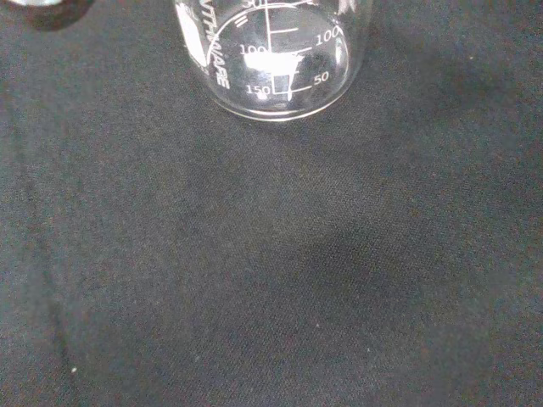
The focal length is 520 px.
Quick one: depth of the point at (53, 102)? The point at (53, 102) has a depth from the camera of 20.8 cm.
how far the point at (178, 108) from the point at (30, 164) A string stretched from the point at (178, 108) to the point at (30, 164) would measure 5.9 cm.
how far the point at (133, 241) from the point at (491, 187) Measured point to point, the point at (133, 241) and the point at (491, 187) are 12.5 cm apart.
Work out how far the point at (491, 187) is from the camera's viewpoint. As far as I can tell, the point at (491, 187) is 18.1 cm from the camera.
I need to know which is nearer the camera, the point at (59, 41) or the point at (133, 241). Checking the point at (59, 41) against the point at (133, 241), the one with less depth is the point at (133, 241).
From where this photo was taken, how far away is the point at (30, 164)? Along the camera's viewing axis, the point at (30, 164) is 19.6 cm out.
